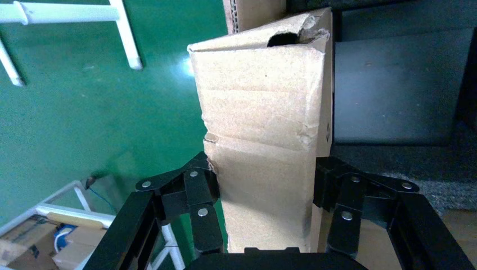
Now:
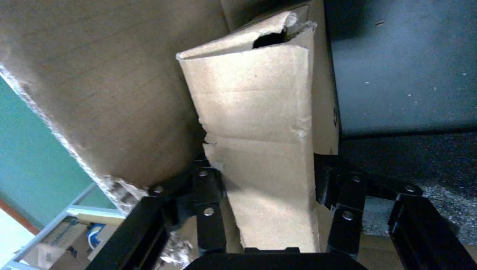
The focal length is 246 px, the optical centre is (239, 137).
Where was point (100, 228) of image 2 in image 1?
[70, 230]
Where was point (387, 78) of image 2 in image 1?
[370, 101]
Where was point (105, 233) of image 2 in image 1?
[76, 235]
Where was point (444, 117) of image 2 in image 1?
[405, 134]
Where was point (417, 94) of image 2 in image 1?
[389, 116]
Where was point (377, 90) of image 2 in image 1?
[362, 109]
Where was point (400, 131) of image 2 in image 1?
[376, 142]
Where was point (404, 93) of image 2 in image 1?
[380, 114]
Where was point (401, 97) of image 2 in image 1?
[378, 116]
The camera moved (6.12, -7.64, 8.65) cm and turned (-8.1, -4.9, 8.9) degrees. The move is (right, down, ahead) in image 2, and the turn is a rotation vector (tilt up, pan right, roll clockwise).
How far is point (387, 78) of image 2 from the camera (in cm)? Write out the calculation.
In image 1: (370, 101)
Lens distortion: small
With the camera's turn undone = (370, 101) rotated by (8.1, 4.9, -8.9) degrees = (393, 38)
Parallax in y = 38 - 78 = -40 px
Pixels from centre = 38 - 137 = -99 px
Depth = (focal length · move down - pixels from centre · move ahead) / parallax = (246 · (-7.64) - (-99) · 8.65) / (-40) = (-1879.44 - (-856.35)) / (-40) = -1023.09 / (-40) = 25.6 cm
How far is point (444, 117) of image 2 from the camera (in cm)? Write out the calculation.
In image 1: (405, 134)
Lens distortion: small
With the camera's turn undone = (405, 134) rotated by (8.1, 4.9, -8.9) degrees = (436, 68)
Parallax in y = 68 - 117 = -49 px
Pixels from centre = 68 - 137 = -69 px
Depth = (focal length · move down - pixels from centre · move ahead) / parallax = (246 · (-7.64) - (-69) · 8.65) / (-49) = (-1879.44 - (-596.85)) / (-49) = -1282.59 / (-49) = 26.2 cm
